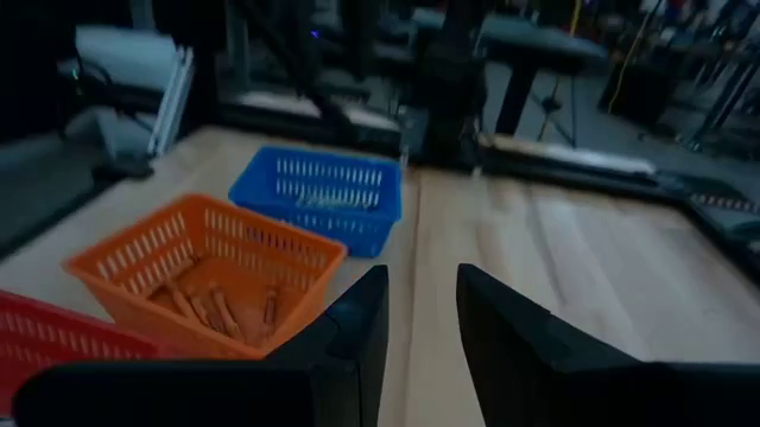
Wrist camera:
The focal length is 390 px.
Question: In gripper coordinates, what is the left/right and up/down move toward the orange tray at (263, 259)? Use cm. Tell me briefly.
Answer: You'd move 11.2 cm to the left and 9.2 cm down.

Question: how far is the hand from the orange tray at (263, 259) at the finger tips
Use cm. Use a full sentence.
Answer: From the end effector fingertips to the orange tray at (263, 259) it is 24.0 cm.

